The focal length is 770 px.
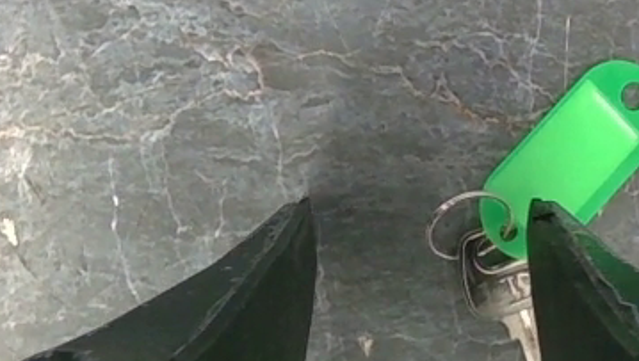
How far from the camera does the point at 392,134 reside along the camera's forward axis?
0.156 meters

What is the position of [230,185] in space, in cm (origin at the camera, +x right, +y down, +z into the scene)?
(-1.7, 0.1, 15.7)

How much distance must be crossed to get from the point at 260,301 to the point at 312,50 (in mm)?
65

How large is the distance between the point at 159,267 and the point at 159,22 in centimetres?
4.8

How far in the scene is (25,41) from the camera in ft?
0.502

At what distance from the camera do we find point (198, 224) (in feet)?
0.517

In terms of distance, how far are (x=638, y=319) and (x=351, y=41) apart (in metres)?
0.086

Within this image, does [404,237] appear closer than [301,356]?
No

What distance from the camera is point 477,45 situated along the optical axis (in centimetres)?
15.4

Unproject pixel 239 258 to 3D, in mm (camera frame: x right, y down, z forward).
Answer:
(-11, 11, 117)

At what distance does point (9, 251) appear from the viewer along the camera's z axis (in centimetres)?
15.8

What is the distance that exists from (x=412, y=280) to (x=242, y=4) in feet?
0.214

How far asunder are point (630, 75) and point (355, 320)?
77 millimetres

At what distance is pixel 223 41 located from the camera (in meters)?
0.154

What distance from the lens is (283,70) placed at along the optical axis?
0.154 m

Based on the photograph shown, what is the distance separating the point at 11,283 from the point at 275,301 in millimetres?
69

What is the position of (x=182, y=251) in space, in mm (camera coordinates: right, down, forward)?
(-26, 14, 158)

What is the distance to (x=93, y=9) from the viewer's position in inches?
6.01

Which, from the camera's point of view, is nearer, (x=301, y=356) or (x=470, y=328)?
(x=301, y=356)

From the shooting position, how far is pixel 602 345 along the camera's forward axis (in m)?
0.087
